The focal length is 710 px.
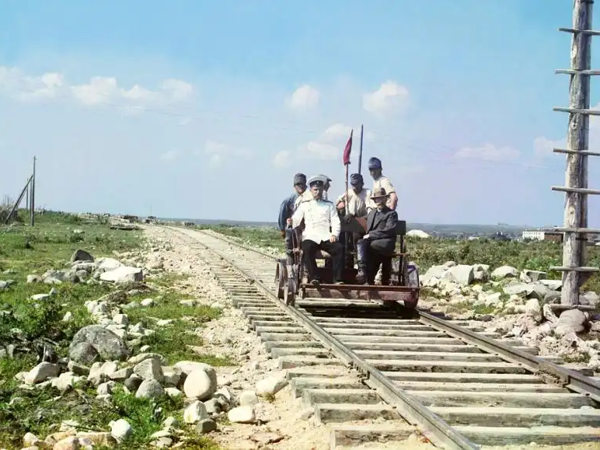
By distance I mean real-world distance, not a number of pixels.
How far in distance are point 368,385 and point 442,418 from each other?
114cm

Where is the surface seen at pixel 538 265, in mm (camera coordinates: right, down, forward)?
(6699, 1137, 20048)

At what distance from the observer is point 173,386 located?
21.0ft

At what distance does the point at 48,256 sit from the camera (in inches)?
886

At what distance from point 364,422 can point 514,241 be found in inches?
1702

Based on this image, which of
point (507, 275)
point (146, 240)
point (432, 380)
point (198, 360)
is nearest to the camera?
point (432, 380)

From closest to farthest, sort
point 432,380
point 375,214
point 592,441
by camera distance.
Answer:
point 592,441
point 432,380
point 375,214

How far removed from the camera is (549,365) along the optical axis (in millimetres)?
6757

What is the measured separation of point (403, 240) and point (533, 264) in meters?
10.7

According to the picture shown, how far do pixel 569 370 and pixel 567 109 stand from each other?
5750mm

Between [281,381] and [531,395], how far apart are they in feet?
7.09

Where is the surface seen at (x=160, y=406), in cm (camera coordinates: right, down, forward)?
(-111, 144, 566)

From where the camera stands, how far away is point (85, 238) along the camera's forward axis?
107ft

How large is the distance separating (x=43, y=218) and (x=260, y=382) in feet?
205

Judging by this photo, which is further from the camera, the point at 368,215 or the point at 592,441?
the point at 368,215

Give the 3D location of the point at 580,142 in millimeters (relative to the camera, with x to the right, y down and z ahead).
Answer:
(4363, -1283, 11100)

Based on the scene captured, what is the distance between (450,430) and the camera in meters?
4.69

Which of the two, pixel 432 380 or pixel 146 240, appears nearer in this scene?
pixel 432 380

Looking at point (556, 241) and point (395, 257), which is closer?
point (395, 257)

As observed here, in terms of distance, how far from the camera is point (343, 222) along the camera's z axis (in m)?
11.4

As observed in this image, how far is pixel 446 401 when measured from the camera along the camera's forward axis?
5.76 metres

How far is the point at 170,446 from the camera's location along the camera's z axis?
194 inches

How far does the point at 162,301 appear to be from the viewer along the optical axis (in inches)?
493
